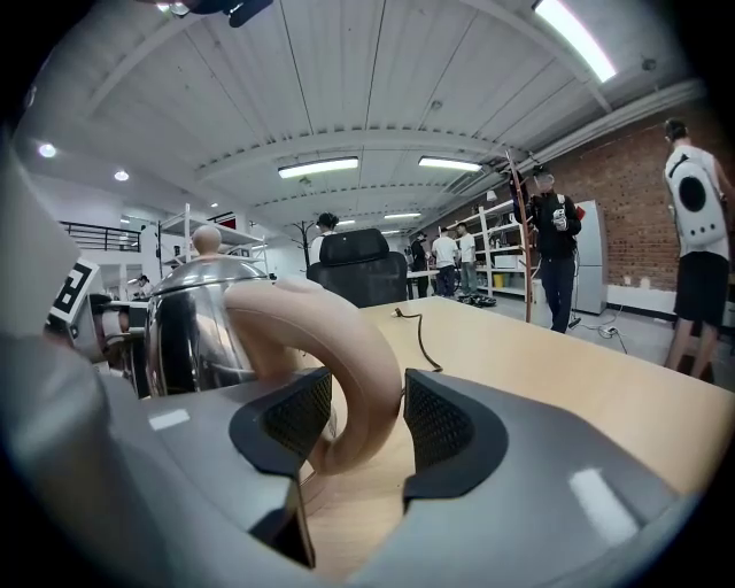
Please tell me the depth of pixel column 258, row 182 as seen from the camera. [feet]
7
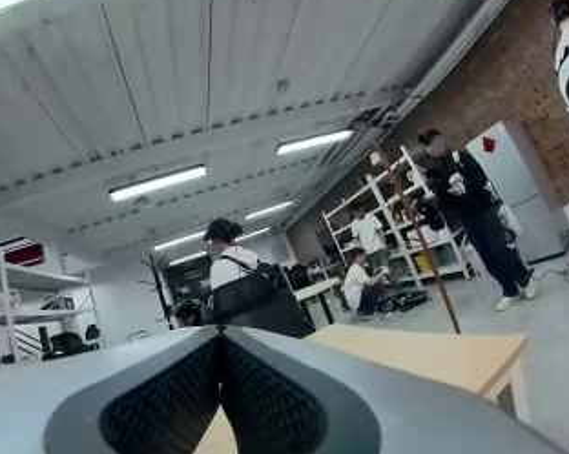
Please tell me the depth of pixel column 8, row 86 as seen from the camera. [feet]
3
